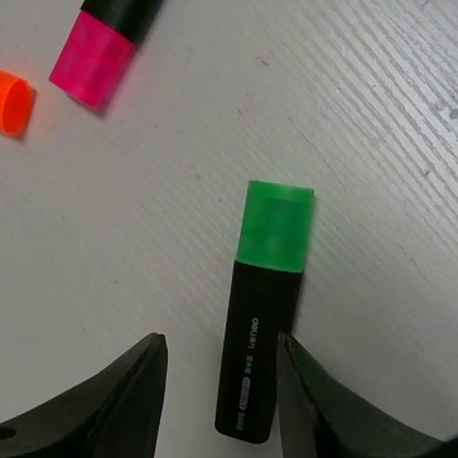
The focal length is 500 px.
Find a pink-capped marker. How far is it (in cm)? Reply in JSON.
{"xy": [119, 9], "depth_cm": 19.9}
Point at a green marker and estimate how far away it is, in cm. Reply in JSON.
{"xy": [275, 227], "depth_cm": 18.8}
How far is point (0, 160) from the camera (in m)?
0.242
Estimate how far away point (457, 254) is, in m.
0.181
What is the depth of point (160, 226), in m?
0.218
